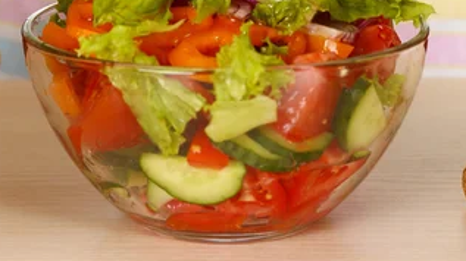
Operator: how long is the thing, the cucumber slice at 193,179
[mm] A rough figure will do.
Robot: Approximately 48 millimetres.
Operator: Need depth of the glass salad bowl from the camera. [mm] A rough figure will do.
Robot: It's 961 millimetres away.
